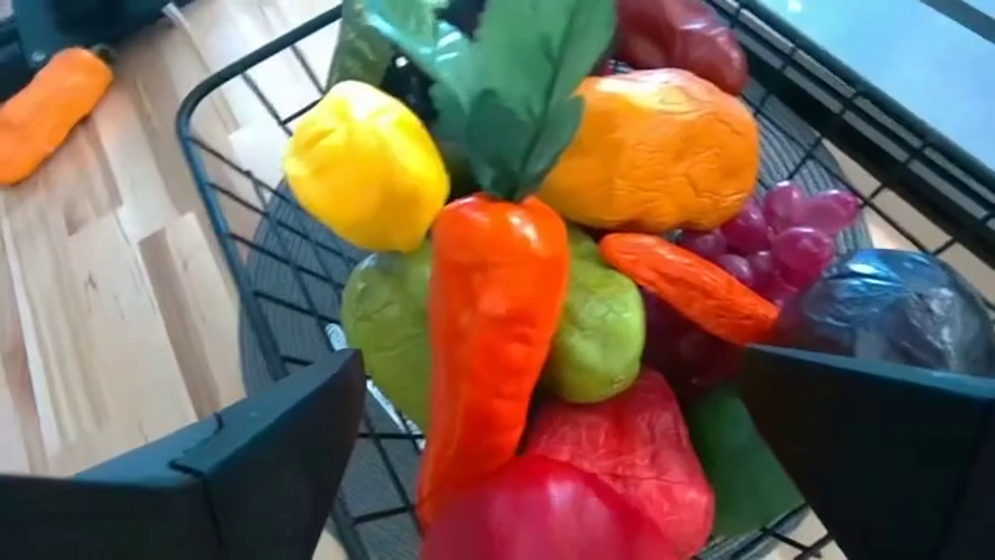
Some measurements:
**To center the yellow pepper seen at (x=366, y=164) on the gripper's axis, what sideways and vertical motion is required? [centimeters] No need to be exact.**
6 cm to the left, 3 cm up

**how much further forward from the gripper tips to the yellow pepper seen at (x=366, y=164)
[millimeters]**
71 mm

